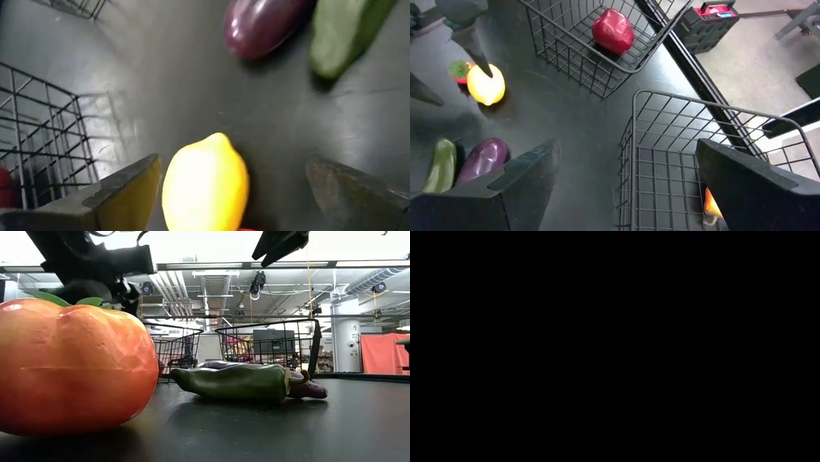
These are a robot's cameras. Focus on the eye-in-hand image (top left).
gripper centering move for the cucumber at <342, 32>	5.7cm right and 6.1cm up.
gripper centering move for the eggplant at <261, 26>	1.8cm right and 6.6cm up.
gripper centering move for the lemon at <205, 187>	1.5cm left and 1.8cm down.
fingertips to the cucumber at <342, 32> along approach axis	2.8cm.
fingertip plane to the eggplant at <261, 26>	4.7cm.
